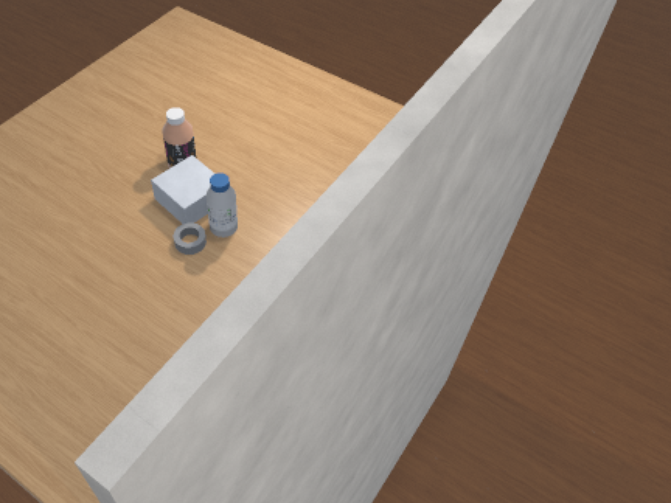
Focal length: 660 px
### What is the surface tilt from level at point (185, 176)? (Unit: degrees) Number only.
0

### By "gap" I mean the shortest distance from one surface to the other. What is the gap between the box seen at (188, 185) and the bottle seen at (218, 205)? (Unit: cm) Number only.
1.5

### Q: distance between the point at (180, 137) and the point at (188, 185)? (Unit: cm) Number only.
8.6

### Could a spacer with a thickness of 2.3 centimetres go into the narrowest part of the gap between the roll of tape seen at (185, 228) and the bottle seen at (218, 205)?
No.

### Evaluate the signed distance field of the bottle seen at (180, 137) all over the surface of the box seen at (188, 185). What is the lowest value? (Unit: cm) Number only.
0.9

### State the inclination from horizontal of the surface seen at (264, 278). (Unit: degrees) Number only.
0

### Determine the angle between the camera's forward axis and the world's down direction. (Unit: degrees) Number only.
38

